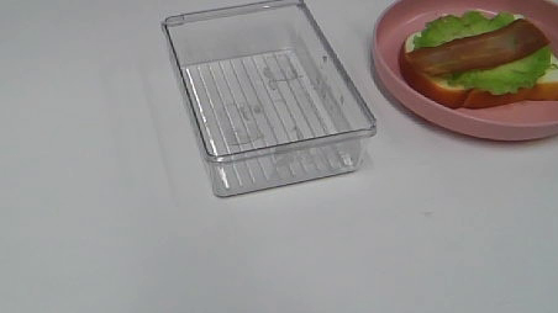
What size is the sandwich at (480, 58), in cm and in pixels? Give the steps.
Physical span ≈ 13.1 cm
Edge pixels: (400, 66), (552, 52)
Apparent span = √((552 − 400)² + (66 − 52)²) = 153 px
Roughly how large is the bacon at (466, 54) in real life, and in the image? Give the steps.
Physical span ≈ 12.3 cm
Edge pixels: (416, 69), (542, 32)
Apparent span = √((542 − 416)² + (69 − 32)²) = 131 px
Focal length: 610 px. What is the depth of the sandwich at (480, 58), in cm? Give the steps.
Distance = focal length × physical span ÷ apparent span = 610 × 13.1 ÷ 153 = 52.2 cm
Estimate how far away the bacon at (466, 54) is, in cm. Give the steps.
Distance = focal length × physical span ÷ apparent span = 610 × 12.3 ÷ 131 = 57.3 cm
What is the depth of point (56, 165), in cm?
49.7
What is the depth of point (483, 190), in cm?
48.0
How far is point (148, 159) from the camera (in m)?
0.50
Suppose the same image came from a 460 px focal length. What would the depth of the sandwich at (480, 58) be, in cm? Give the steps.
Distance = focal length × physical span ÷ apparent span = 460 × 13.1 ÷ 153 = 39.4 cm
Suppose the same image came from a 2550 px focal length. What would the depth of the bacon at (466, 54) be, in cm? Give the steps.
Distance = focal length × physical span ÷ apparent span = 2550 × 12.3 ÷ 131 = 239.4 cm
